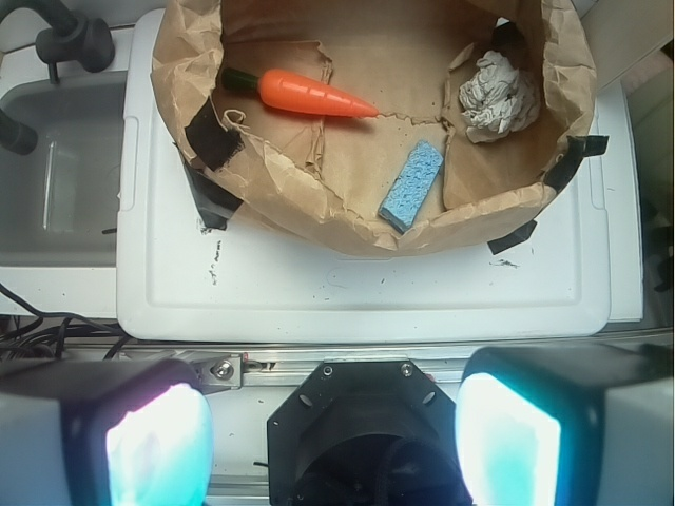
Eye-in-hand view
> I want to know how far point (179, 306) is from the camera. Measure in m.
Around 0.281 m.
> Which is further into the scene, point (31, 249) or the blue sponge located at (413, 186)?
Looks like point (31, 249).
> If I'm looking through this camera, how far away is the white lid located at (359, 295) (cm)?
Roughly 27.8 cm from the viewpoint.
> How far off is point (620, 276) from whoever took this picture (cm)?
27.8 cm, roughly.
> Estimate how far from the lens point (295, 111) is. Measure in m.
0.272 m.
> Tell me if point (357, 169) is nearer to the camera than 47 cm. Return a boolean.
True
